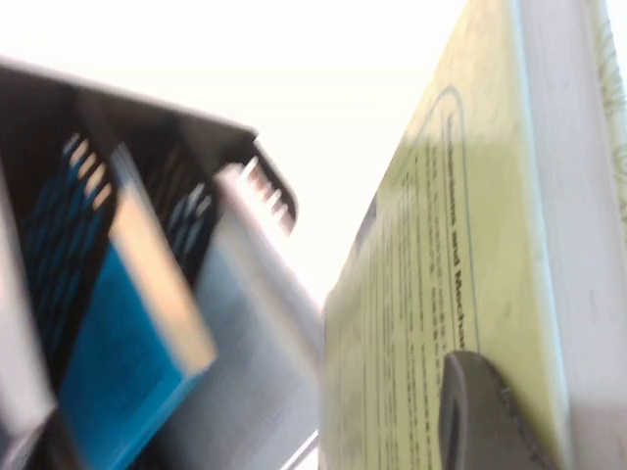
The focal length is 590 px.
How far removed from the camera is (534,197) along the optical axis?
0.300ft

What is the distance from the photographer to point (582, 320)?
0.274ft

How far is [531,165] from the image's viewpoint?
9.4 cm

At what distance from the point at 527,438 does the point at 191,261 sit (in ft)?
1.293

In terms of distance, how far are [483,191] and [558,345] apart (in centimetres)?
3.6

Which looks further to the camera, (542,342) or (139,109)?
(139,109)

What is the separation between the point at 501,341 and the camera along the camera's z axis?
0.319ft

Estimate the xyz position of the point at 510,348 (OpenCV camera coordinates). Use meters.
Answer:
(0.031, 0.016, 0.093)

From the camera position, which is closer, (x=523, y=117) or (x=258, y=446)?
(x=523, y=117)

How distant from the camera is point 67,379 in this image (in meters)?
0.379

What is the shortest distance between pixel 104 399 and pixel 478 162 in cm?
30.9

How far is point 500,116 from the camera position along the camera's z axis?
106 mm

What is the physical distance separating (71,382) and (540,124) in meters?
0.354

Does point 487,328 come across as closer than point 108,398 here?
Yes

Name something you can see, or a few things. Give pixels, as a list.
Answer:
- cover (421, 274)

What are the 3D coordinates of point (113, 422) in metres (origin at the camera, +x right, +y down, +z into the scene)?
(-0.116, 0.106, 0.352)

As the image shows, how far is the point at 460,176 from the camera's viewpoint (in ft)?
0.406

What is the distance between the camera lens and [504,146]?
4.05 inches
